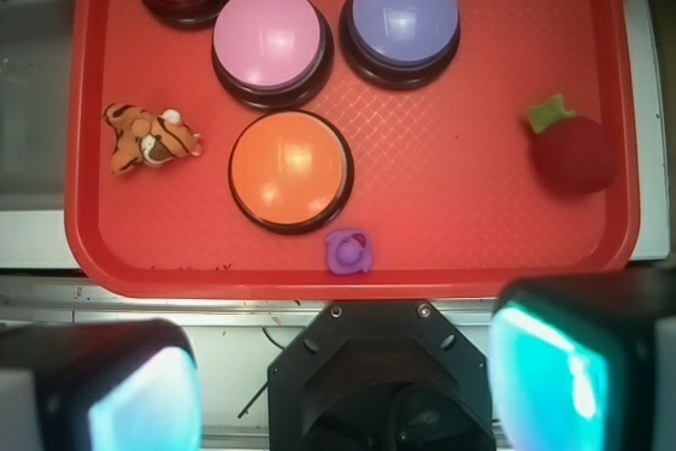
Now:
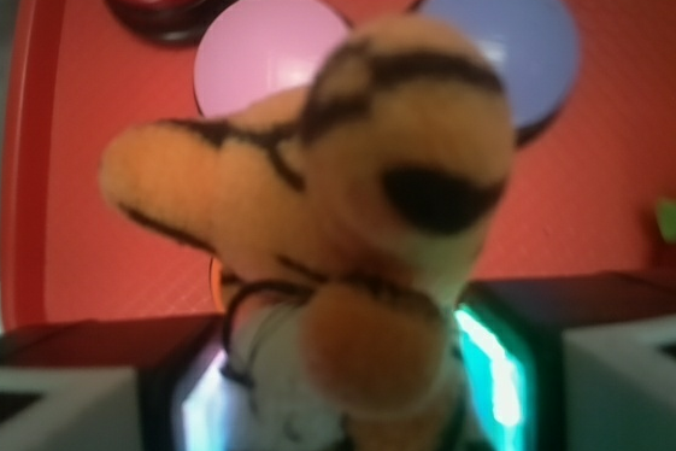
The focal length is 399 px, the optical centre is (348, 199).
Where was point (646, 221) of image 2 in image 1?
[524, 125]
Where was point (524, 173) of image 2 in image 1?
[437, 98]
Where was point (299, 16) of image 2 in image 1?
[279, 1]
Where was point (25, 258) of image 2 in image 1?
[87, 185]
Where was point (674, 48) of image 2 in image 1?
[534, 9]
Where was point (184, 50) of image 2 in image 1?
[200, 31]
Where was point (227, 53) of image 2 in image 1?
[233, 27]
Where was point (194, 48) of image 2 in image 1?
[209, 28]
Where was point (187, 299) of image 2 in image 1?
[211, 204]
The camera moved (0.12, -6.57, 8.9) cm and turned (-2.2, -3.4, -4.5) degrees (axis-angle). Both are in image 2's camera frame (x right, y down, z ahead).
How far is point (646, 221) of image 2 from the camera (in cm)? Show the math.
Match in image 1: (524, 125)
Lens distortion: too large to triangulate
Estimated depth ≈ 19.2 cm
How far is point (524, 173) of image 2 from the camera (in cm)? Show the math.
Match in image 1: (437, 98)
Lens distortion: small
Corrected for the turn = (437, 98) rotated by (2.2, 3.4, 4.5) degrees = (472, 88)
Shift in y = 88 - 173 = -85 px
Pixels from centre = 88 - 199 = -111 px
Depth = (focal length · move down - pixels from centre · move ahead) / shift = (399 · (-6.57) - (-111) · 8.9) / (-85) = (-2621.43 - (-987.9)) / (-85) = -1633.53 / (-85) = 19.2 cm
